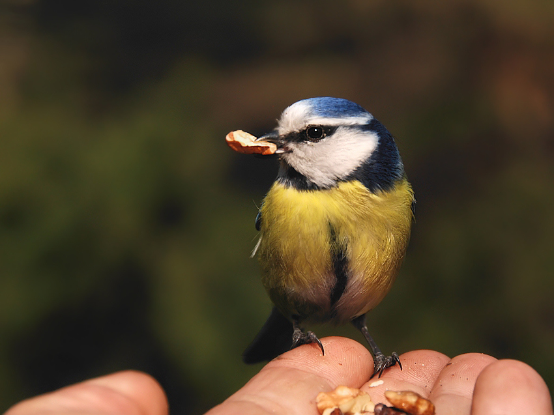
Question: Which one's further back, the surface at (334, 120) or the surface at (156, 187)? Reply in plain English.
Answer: That's the surface at (156, 187).

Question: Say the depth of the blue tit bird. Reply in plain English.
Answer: Approximately 17.2 centimetres.

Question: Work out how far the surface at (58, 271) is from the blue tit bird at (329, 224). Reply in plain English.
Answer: My estimate is 11.5 centimetres.

